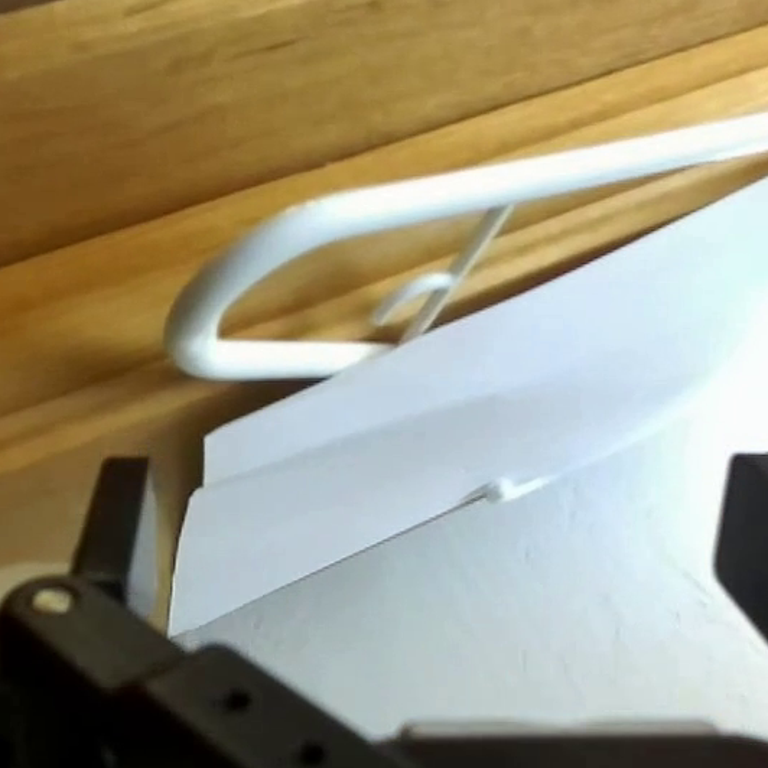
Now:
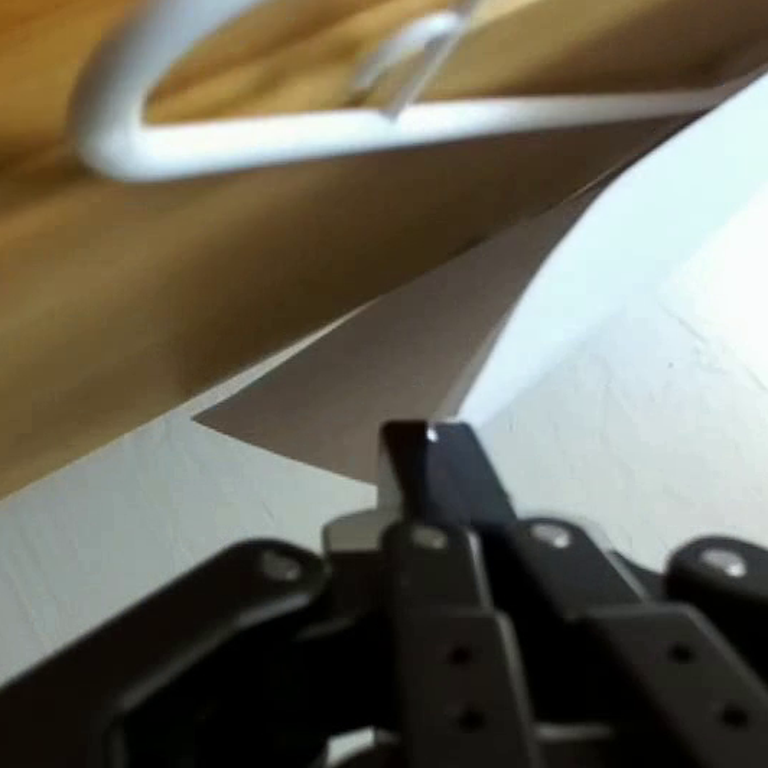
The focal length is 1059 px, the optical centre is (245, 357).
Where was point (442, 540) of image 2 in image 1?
on the gripper
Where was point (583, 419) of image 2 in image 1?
[595, 659]
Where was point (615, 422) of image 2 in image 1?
[626, 663]
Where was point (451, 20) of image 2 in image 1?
[446, 279]
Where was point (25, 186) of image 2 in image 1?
[128, 389]
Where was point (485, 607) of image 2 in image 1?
on the gripper
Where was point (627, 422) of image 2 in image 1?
[637, 664]
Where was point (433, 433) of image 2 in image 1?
moved
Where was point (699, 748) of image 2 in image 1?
on the gripper
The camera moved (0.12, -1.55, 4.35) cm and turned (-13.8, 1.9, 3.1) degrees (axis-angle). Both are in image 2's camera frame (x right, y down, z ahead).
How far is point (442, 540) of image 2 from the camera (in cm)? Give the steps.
Match in image 1: it moves with the camera, so can't triangulate
Estimated depth ≈ 12.6 cm
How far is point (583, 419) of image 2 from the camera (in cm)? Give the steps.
Match in image 1: (595, 659)
Lens distortion: small
Corrected for the turn = (595, 659) rotated by (13.8, -1.9, -3.1) degrees = (553, 377)
Parallax in y = 377 − 419 = -42 px
Pixels from centre = 377 − 357 = 20 px
Depth = (focal length × move down − pixels from centre × move ahead) / parallax = (1059 × (-1.55) − 20 × 4.35) / (-42) = (-1641.45 − 87) / (-42) = -1728.45 / (-42) = 41.2 cm
